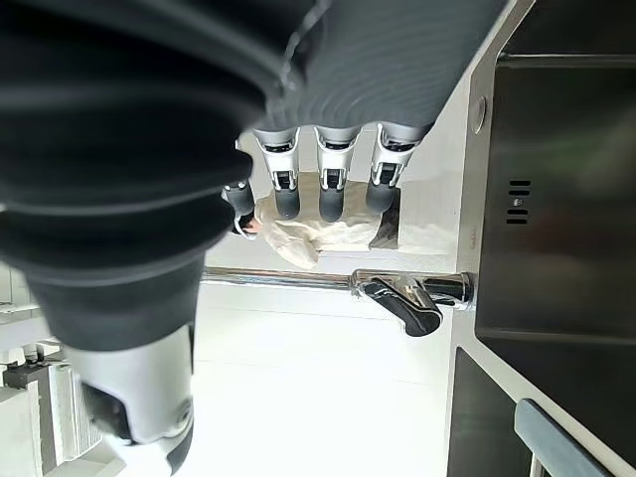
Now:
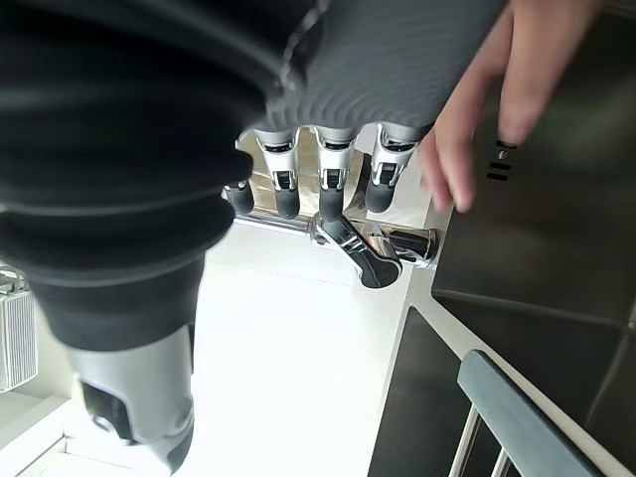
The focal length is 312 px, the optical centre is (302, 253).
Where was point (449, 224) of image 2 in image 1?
[480, 264]
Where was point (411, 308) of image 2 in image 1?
[459, 348]
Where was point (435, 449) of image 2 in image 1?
out of view
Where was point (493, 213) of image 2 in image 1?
[520, 253]
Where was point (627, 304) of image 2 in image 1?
out of view
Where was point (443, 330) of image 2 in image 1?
[491, 370]
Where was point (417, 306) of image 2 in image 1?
[464, 346]
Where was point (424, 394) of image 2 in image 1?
[487, 434]
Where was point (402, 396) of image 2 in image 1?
[464, 438]
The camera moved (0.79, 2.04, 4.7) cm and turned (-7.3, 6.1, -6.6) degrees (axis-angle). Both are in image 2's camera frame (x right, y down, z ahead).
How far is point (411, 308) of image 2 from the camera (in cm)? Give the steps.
In image 1: (459, 348)
Lens distortion: small
Without the rotation = (459, 348) rotated by (7.3, -6.1, 6.6) degrees = (407, 317)
Shift in y = 317 - 308 = 9 px, too small to triangulate
Depth: about 40.0 cm
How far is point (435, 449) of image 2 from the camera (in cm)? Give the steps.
In image 1: out of view, so can't triangulate
Depth: about 42.6 cm
